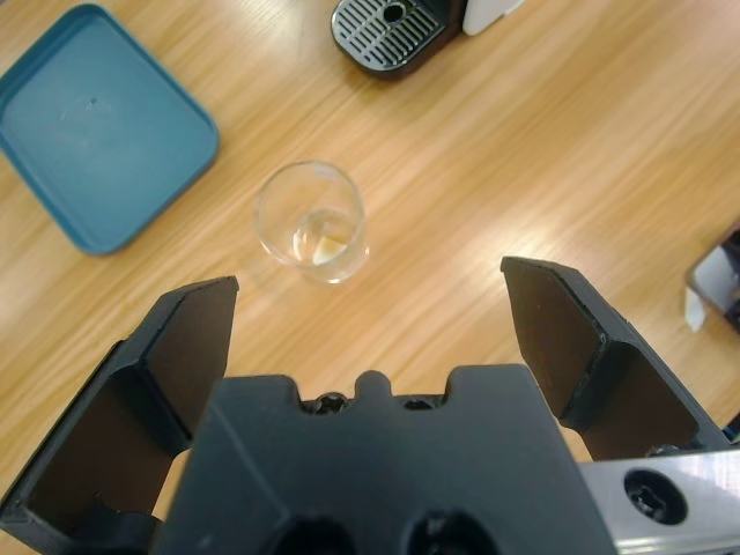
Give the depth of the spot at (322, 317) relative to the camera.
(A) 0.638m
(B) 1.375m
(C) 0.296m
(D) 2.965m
C
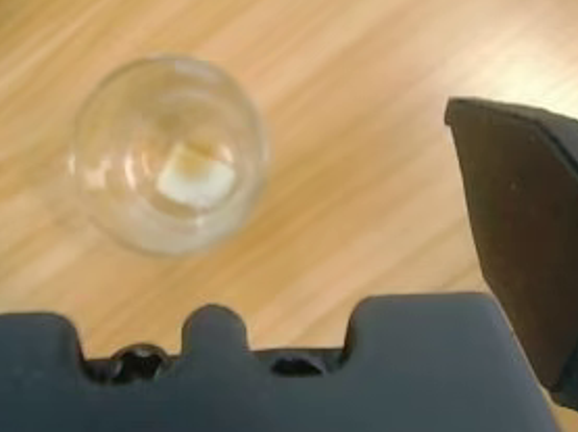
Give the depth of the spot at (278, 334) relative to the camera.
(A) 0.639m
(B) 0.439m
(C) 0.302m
C
